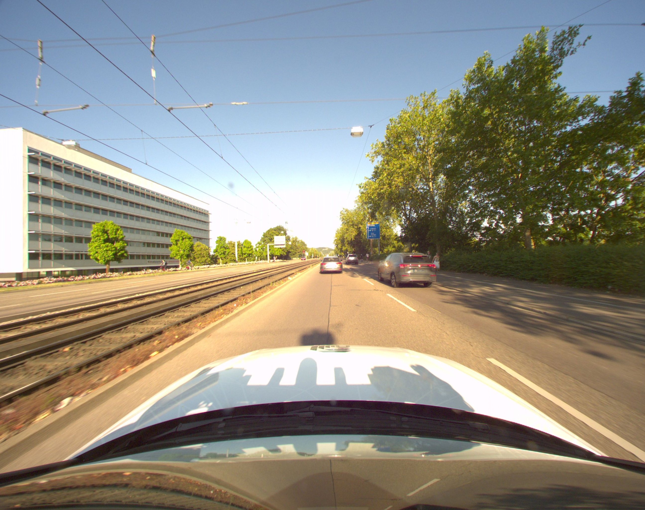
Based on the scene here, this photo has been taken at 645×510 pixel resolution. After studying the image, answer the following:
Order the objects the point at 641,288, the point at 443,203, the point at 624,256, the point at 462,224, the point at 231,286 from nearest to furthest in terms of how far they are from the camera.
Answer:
the point at 641,288 < the point at 624,256 < the point at 231,286 < the point at 462,224 < the point at 443,203

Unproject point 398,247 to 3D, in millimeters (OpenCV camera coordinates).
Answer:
(15593, -1253, 52396)

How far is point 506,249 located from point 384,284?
28.9 feet

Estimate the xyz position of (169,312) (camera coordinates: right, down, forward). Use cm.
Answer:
(-493, 182, 753)

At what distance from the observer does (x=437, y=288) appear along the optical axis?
35.1 ft

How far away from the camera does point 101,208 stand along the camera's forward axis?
55261mm

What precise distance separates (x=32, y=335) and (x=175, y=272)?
30.7 meters

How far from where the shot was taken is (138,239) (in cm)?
6525

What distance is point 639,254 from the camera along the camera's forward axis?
26.8 ft

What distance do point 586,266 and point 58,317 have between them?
18106 millimetres

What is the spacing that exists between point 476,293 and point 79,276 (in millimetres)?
36783

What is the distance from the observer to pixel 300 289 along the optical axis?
10651mm

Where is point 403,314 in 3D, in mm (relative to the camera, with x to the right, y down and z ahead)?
(1955, 1536, 6216)

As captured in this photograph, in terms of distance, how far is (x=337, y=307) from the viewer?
7018 mm

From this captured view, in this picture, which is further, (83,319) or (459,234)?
(459,234)

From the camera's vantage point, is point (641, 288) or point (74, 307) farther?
point (74, 307)

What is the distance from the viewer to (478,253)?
1607 cm

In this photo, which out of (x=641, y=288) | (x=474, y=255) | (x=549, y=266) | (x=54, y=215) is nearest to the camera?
(x=641, y=288)

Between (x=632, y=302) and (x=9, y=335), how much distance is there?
16.0m

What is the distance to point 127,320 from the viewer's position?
20.4ft

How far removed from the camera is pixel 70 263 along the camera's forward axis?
4884cm

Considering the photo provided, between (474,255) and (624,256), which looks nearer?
(624,256)

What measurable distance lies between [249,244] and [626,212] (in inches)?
2539
